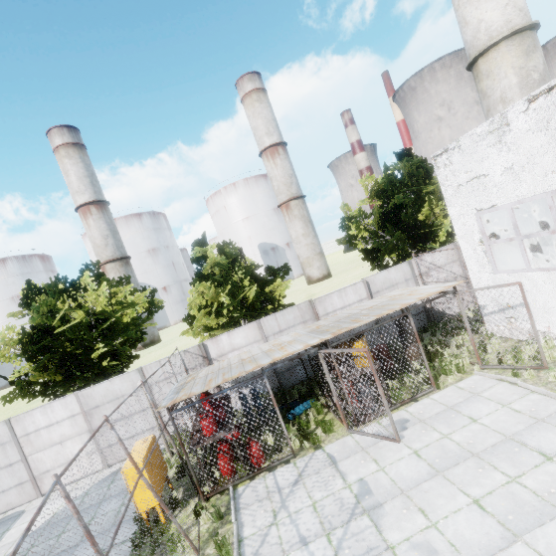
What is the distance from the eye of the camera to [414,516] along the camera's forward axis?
6578mm

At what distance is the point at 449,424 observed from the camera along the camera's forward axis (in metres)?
9.05

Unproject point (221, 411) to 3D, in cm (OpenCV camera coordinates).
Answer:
(-193, 454, 1061)

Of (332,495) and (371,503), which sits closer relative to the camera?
(371,503)

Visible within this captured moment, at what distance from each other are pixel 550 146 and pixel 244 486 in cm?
1331

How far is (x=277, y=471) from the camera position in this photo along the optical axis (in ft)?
31.4

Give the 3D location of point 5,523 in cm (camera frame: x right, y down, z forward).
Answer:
(-1094, 987, 1217)

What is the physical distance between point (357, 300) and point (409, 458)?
8836mm

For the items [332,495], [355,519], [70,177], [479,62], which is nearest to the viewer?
[355,519]

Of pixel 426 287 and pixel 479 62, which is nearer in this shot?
pixel 426 287

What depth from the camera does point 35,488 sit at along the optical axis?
1330 cm

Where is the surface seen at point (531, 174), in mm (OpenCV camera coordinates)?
(7767, -3151, 10074)

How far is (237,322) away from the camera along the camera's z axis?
17.3 m

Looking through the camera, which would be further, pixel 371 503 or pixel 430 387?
pixel 430 387

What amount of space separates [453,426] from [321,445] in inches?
154

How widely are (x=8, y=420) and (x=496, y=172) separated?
844 inches

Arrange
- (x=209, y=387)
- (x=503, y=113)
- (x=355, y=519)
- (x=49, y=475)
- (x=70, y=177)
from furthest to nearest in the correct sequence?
(x=70, y=177) > (x=49, y=475) > (x=503, y=113) > (x=209, y=387) > (x=355, y=519)

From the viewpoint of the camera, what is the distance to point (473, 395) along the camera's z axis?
393 inches

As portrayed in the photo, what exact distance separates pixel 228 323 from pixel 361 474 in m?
10.00

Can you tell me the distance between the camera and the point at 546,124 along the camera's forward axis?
9.27 metres

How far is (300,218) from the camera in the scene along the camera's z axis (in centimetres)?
6256

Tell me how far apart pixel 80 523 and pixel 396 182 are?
19900 millimetres

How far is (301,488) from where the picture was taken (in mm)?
8489
